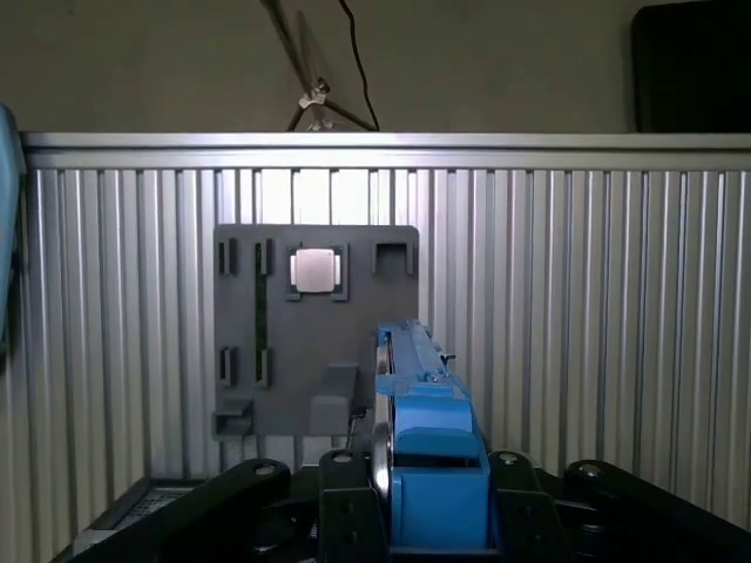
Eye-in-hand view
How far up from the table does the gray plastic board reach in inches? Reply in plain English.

The gray plastic board rises 5.6 in from the table.

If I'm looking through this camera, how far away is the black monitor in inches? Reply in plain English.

The distance from the camera to the black monitor is 45.5 in.

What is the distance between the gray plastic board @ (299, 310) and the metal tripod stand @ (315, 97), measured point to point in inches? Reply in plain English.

The distance of the gray plastic board @ (299, 310) from the metal tripod stand @ (315, 97) is about 24.3 in.

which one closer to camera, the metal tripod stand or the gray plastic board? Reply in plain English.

Of the metal tripod stand and the gray plastic board, the camera is closer to the gray plastic board.

